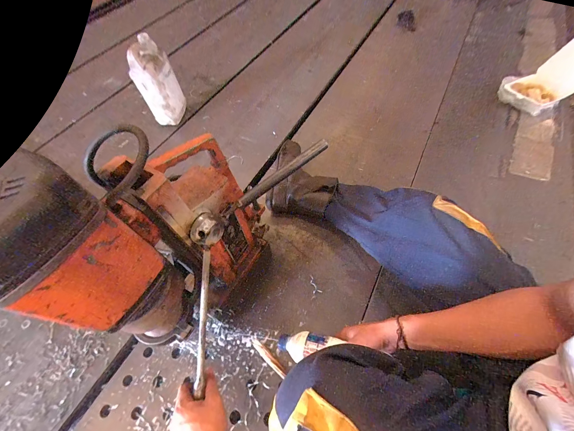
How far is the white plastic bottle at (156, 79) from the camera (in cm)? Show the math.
Opposite edges: (136, 36), (180, 122)
Real span ≈ 40.3 cm
Span in pixels = √((180 - 136)² + (122 - 36)²) = 97 px
Focal length ≈ 260 px
Distance = focal length × real span / span in pixels = 260 × 40.3 / 97 = 108.0 cm
